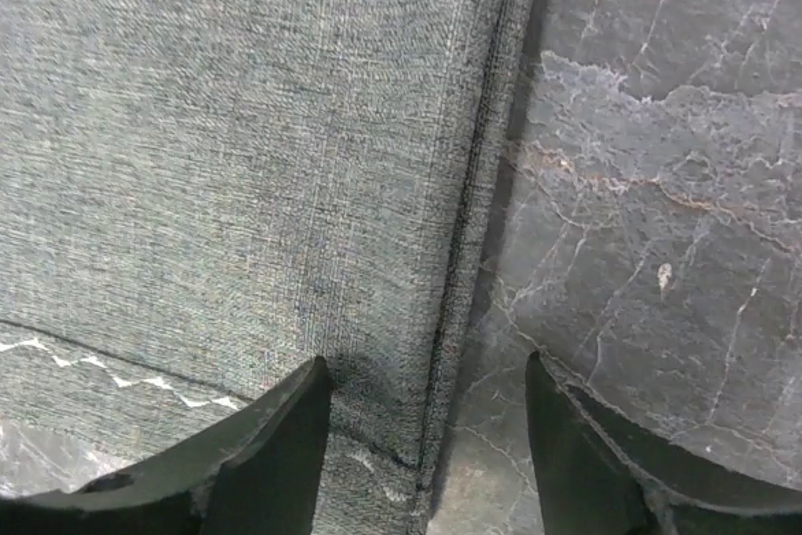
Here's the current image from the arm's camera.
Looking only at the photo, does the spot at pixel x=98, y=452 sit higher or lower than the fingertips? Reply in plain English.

The spot at pixel x=98, y=452 is lower in the photo.

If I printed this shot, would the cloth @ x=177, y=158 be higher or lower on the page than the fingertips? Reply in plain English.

In the shot, the cloth @ x=177, y=158 appears higher than the fingertips.

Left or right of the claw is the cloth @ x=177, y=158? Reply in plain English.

To line up with the cloth @ x=177, y=158, the gripper must shift left.

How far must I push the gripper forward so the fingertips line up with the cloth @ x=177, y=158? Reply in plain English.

The forward offset of the cloth @ x=177, y=158 from the gripper's fingertips along the gripper's pointing direction is 0.05 m.

